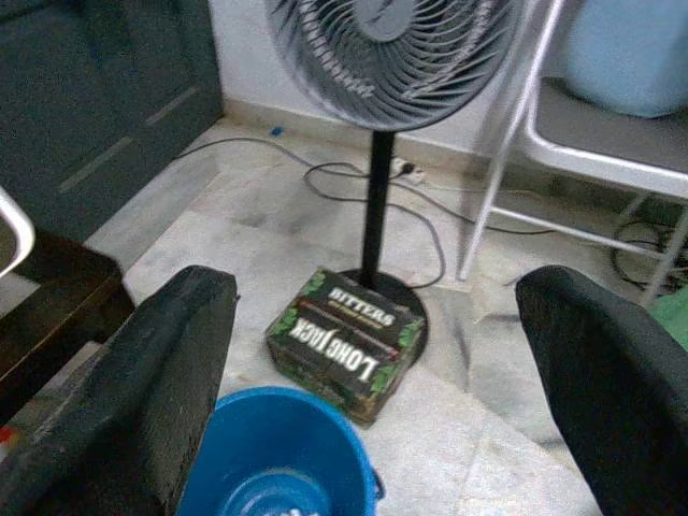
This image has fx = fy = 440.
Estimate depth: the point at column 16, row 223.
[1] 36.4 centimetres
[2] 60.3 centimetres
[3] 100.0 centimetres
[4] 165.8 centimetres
[1]

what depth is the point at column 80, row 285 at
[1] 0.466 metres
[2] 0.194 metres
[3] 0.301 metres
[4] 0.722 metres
[1]

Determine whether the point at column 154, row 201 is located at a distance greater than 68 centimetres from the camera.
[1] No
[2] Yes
[2]

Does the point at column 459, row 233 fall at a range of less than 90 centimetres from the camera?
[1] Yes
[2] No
[2]

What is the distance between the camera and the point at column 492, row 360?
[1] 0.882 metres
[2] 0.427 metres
[1]

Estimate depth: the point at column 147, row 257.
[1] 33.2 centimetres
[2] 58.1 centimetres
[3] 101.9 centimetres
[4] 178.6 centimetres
[3]

